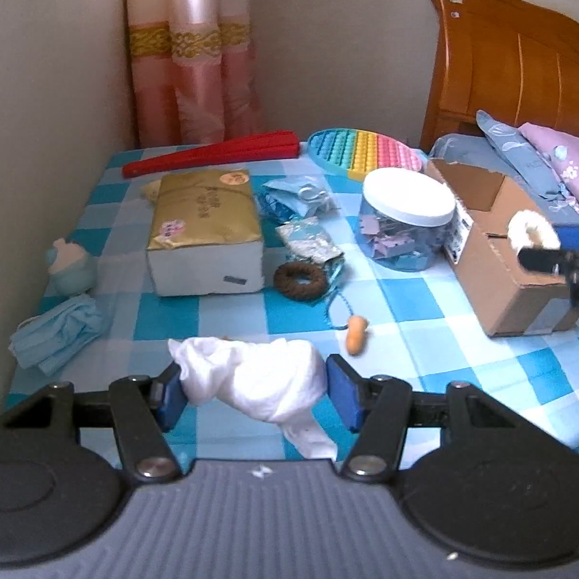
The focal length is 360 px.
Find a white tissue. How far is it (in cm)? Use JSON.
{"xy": [275, 381], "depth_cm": 13.3}
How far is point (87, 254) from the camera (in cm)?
30.7
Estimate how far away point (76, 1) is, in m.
0.316
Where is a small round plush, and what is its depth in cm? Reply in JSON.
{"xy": [302, 281], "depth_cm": 33.2}
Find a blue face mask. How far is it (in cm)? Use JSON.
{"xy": [47, 340], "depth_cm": 24.1}
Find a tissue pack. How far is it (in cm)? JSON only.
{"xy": [205, 244], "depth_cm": 28.2}
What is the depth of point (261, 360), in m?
0.140
